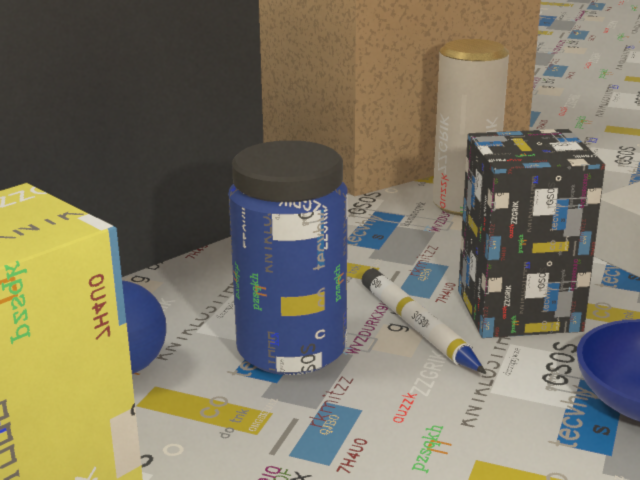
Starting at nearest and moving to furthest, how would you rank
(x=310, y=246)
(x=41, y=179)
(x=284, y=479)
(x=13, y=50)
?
(x=284, y=479), (x=310, y=246), (x=13, y=50), (x=41, y=179)

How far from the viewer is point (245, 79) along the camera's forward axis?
72.4 centimetres

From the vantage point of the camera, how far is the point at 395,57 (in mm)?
804

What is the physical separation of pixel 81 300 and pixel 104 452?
72 mm

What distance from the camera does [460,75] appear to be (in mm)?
744

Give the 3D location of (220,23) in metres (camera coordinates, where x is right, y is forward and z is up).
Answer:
(-0.070, 0.692, 0.153)

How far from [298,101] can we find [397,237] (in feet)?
0.607

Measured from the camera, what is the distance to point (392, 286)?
65.6cm

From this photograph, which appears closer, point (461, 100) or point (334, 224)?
point (334, 224)

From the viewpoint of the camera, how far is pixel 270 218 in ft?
1.763

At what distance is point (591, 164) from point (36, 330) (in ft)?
1.157

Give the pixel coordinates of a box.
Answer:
[528, 231]

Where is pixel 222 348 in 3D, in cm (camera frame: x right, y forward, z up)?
(-6.1, 61.4, -6.8)

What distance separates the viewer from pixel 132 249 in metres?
0.701

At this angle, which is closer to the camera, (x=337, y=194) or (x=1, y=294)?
(x=1, y=294)

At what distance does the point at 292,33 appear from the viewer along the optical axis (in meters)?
0.855

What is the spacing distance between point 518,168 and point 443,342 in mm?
115

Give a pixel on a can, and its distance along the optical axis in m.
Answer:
(465, 110), 0.754 m

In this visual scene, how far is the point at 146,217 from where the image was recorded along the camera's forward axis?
0.701 metres
